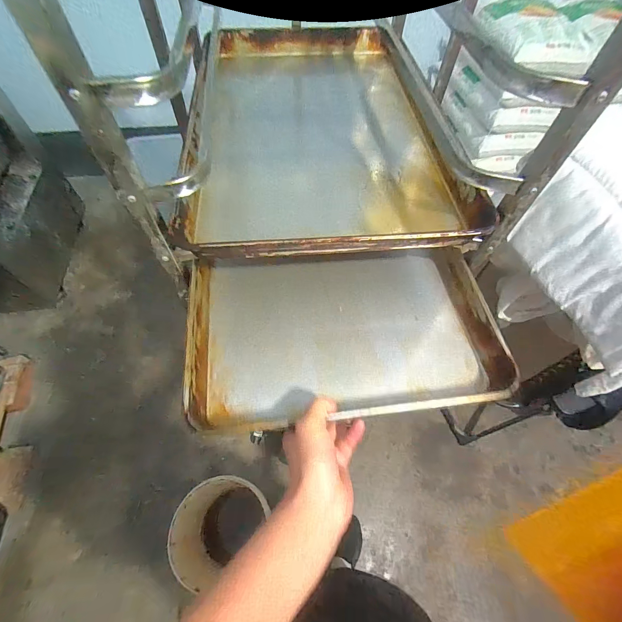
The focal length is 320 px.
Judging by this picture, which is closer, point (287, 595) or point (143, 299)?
point (287, 595)

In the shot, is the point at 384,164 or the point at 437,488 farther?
the point at 437,488

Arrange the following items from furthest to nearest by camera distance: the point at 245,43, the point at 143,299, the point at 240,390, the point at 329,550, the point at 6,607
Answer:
the point at 143,299, the point at 6,607, the point at 245,43, the point at 240,390, the point at 329,550

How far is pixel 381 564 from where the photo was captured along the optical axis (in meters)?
1.249

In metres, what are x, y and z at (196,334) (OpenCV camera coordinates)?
(-0.149, 0.030, 0.419)

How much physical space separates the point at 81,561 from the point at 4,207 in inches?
62.33

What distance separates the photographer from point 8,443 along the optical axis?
1.418 metres

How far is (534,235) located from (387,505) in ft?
3.866

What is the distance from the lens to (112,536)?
1389 millimetres

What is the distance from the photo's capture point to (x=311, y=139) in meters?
0.569

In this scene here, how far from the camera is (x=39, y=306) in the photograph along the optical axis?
1808 mm

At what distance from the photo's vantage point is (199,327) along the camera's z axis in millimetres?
429

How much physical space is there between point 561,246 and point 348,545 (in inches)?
48.53

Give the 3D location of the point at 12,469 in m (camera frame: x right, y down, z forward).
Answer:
(-1.286, 0.684, 1.391)

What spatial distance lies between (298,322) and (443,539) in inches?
54.92

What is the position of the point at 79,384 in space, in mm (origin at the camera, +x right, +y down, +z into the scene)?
(-1220, 386, 1699)

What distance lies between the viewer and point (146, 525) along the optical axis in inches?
56.30

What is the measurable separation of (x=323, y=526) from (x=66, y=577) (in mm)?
1635

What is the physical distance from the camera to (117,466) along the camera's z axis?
1547mm

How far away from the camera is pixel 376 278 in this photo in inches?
20.66

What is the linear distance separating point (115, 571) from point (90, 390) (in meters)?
0.844

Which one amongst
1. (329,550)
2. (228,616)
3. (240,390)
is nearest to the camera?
(228,616)

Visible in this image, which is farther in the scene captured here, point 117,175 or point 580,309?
point 580,309
